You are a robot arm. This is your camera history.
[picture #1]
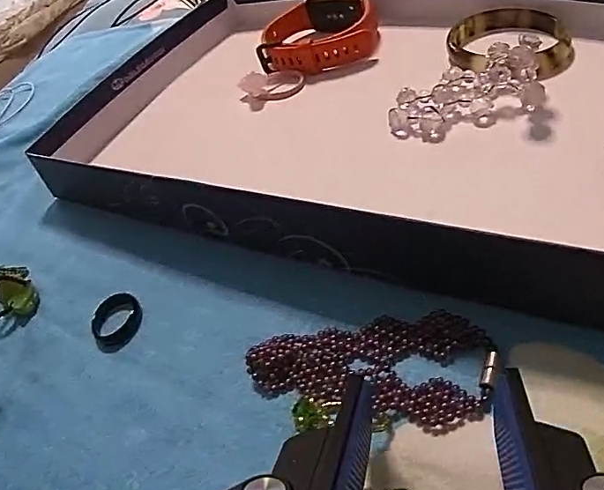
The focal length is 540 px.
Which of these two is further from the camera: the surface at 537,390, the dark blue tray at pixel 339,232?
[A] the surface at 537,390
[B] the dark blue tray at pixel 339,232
B
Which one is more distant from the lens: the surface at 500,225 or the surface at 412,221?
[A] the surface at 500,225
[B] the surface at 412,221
A
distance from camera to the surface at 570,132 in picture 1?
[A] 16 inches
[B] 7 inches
B
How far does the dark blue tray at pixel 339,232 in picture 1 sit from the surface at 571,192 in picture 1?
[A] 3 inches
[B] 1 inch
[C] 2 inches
A
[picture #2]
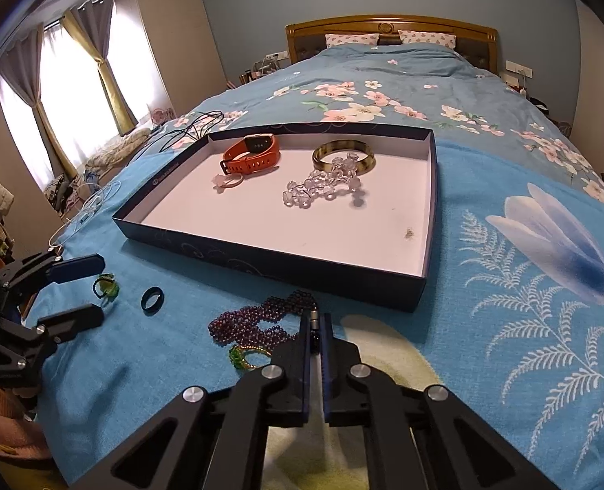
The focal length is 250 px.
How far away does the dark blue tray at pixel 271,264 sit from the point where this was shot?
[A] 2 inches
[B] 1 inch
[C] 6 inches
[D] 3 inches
C
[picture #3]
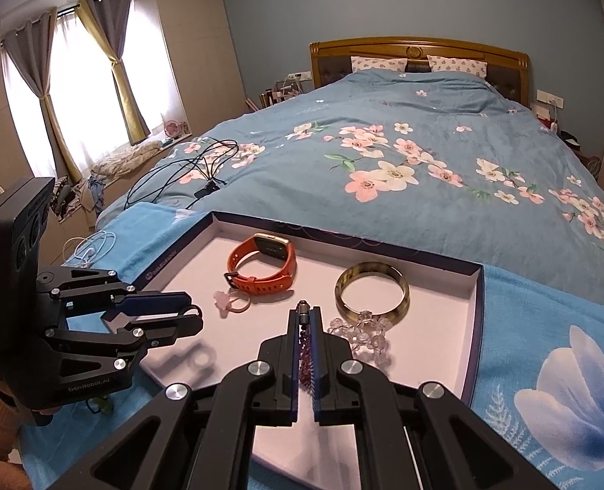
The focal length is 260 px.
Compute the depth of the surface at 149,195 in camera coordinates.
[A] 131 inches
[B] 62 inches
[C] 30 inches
C
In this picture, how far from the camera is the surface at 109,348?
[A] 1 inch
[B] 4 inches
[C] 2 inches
B
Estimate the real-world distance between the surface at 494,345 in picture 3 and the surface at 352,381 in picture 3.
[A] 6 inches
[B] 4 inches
A
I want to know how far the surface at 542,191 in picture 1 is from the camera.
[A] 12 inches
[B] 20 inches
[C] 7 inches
C
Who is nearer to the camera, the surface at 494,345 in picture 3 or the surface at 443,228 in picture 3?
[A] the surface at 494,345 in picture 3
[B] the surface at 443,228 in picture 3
A
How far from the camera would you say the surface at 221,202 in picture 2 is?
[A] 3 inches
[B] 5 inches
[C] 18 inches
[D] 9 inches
D
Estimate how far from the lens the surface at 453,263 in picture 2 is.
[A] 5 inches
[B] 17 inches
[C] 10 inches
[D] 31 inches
A
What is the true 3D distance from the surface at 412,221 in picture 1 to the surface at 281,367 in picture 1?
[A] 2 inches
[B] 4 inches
A
